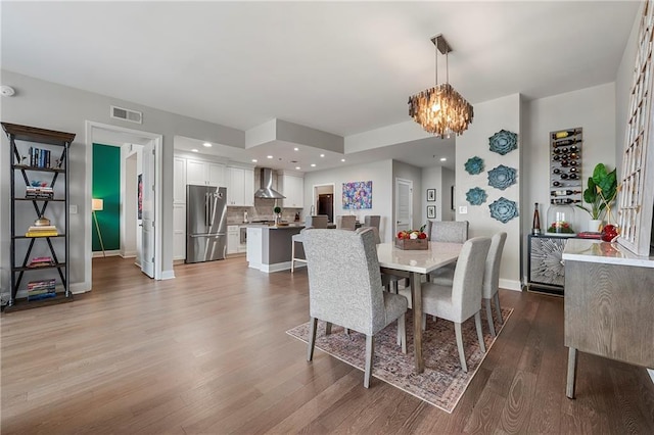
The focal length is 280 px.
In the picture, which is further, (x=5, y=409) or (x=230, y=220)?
(x=230, y=220)

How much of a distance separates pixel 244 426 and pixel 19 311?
10.9 feet

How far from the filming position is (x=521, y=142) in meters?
3.80

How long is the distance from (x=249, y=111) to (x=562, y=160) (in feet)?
15.2

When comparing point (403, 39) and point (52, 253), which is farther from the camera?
point (52, 253)

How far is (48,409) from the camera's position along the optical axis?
1499 mm

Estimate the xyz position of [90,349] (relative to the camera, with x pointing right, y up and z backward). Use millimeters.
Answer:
(-1855, -1038, -2158)

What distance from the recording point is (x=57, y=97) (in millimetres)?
3510

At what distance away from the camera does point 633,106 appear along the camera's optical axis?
2031 mm

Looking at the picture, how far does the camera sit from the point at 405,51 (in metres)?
2.77

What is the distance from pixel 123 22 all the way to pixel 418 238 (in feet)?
10.5

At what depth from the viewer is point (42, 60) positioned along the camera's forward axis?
298 cm

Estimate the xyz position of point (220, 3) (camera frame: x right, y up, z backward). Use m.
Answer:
(-0.84, 1.67, -2.15)

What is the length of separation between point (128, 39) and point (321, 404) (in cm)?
345

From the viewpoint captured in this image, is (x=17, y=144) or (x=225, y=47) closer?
(x=225, y=47)

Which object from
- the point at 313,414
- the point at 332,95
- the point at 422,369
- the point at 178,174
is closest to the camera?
the point at 313,414

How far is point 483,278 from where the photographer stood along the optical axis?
2.35 metres

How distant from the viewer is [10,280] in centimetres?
315

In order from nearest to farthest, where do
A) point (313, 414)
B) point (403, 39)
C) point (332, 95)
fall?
1. point (313, 414)
2. point (403, 39)
3. point (332, 95)

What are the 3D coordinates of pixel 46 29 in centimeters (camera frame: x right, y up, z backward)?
(-251, 169, -246)

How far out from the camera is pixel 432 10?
222 cm

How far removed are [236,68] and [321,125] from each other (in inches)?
87.7

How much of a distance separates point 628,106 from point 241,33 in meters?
3.46
